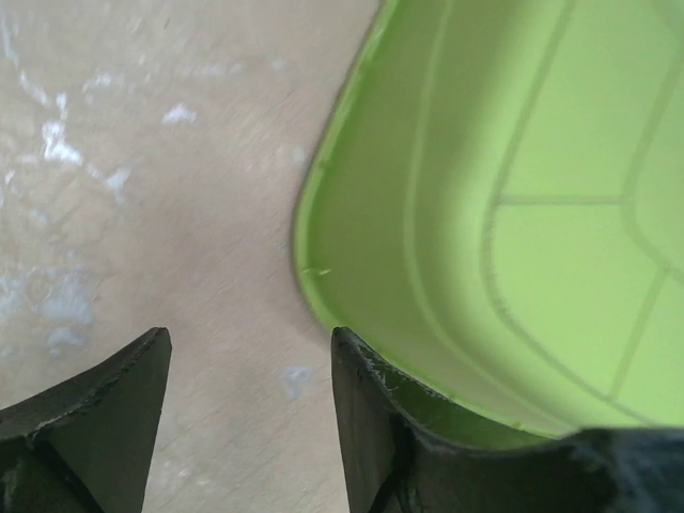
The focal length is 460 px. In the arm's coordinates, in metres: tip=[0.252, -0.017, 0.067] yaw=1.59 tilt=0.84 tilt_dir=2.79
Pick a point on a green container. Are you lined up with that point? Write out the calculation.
Green container: at (510, 216)
Spot straight below the gripper: (206, 304)
Error right in the picture ≈ 0.088 m
Error up in the picture ≈ 0.038 m
Picture right, in the arm's axes = (cos(yaw), sin(yaw)) = (cos(1.59), sin(1.59)) = (-0.019, 1.000)
Picture up, in the arm's axes = (-sin(yaw), cos(yaw)) = (-1.000, -0.019)
Move = error right × picture right + error up × picture up = 0.088 × (-0.019, 1.000) + 0.038 × (-1.000, -0.019) = (-0.040, 0.087) m
New position = tip + move = (0.252, -0.017) + (-0.040, 0.087) = (0.212, 0.070) m
Distance to move = √((-0.040)² + 0.087²) = 0.096 m
Lined up (within 0.02 m)? 0.096 ≥ 0.02, so no
